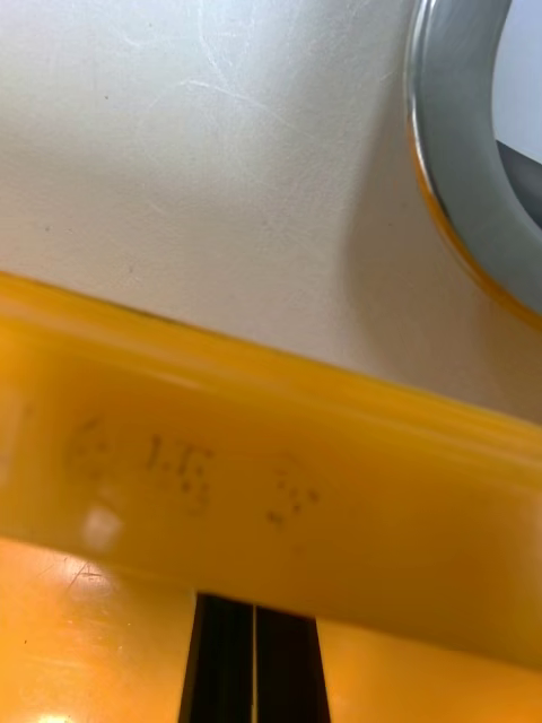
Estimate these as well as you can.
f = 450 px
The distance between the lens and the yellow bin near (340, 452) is 30 millimetres.
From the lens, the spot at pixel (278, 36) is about 87 millimetres away.
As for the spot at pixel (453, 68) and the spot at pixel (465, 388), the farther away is the spot at pixel (465, 388).
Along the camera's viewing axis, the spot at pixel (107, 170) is 91 millimetres out.
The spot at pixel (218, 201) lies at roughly 92 millimetres from the camera.
